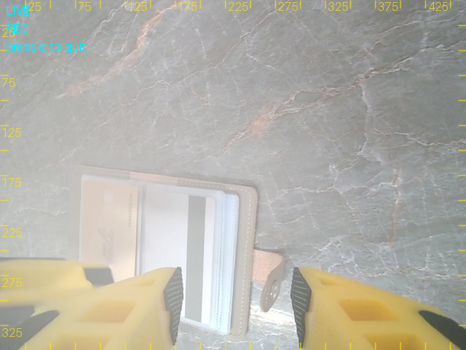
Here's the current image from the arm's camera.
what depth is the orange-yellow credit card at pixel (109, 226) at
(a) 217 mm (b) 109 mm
(a)

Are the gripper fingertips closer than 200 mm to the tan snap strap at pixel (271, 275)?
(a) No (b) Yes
(b)

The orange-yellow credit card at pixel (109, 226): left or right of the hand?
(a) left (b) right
(a)

